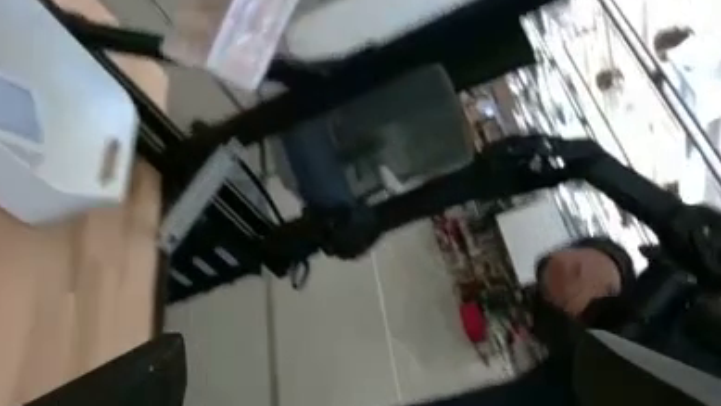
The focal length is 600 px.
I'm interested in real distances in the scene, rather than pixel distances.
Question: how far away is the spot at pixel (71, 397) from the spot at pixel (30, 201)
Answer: Looks like 0.44 m.

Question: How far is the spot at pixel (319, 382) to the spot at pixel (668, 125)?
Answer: Around 2.97 m, point to point.

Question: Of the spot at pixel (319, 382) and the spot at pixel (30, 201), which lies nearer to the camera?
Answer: It's the spot at pixel (30, 201).

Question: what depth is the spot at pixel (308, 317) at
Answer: Around 2.96 m.

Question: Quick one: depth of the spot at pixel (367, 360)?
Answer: About 3.36 m.

